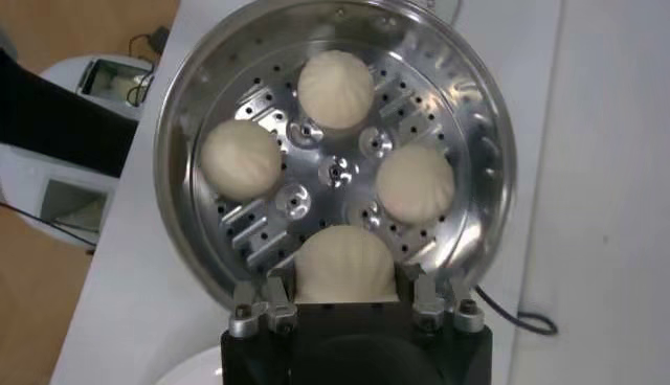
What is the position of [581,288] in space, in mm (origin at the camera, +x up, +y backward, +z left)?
(-126, -482, -344)

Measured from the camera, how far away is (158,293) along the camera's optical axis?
1.519 feet

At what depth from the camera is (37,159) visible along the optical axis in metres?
0.96

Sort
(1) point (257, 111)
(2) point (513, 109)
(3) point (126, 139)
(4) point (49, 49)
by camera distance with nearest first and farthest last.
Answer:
(1) point (257, 111) → (2) point (513, 109) → (3) point (126, 139) → (4) point (49, 49)

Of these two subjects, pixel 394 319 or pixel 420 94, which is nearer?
pixel 394 319

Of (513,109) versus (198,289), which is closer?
(198,289)

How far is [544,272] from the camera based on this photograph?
0.48 m

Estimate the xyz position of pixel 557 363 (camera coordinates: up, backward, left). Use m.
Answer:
(-0.224, -0.463, -0.299)

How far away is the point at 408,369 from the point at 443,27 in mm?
293

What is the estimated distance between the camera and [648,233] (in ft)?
1.65

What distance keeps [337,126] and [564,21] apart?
0.49m

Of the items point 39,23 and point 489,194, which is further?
point 39,23

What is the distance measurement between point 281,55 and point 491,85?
21.0cm

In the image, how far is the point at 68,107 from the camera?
31.55 inches

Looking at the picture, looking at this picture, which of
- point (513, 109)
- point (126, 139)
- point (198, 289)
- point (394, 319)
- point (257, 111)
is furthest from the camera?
point (126, 139)

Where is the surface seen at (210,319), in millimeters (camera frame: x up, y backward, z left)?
(-163, -463, 171)

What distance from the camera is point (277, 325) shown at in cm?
14.7

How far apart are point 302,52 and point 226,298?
0.26 m

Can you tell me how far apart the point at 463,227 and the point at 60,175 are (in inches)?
43.62

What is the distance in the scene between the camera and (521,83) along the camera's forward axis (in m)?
0.54

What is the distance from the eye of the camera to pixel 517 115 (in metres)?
0.53

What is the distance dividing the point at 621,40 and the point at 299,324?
27.62 inches

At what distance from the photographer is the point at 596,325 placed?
1.561ft
